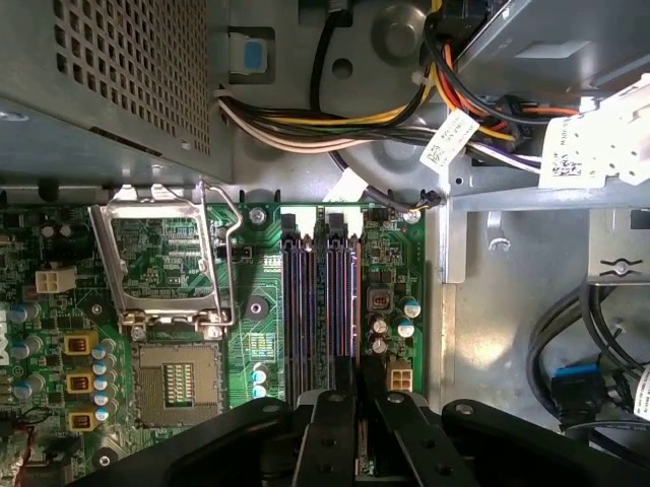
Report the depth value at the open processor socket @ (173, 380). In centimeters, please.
19 centimeters
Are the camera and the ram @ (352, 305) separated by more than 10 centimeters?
yep
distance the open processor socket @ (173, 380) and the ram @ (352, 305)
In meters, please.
0.09 meters
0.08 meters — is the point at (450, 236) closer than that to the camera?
nope
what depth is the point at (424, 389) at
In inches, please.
8 inches
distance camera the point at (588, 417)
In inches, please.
7 inches
